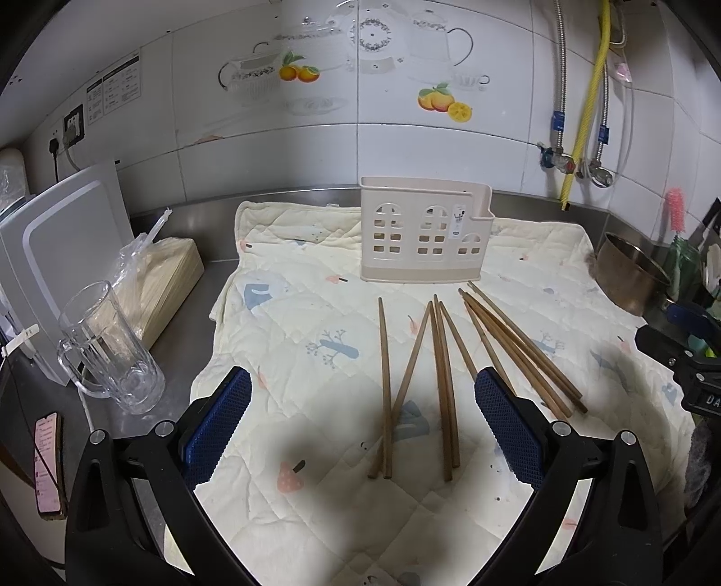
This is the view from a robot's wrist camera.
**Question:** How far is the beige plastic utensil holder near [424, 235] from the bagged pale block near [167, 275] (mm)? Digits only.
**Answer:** 387

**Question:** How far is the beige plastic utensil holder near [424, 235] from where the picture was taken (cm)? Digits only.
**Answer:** 36.7

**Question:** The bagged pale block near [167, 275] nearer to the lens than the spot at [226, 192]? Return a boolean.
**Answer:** True

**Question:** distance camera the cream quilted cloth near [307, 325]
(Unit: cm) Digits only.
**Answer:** 33.5

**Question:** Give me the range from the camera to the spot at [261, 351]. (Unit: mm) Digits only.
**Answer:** 297

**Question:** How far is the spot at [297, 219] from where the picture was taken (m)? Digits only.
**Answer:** 0.432

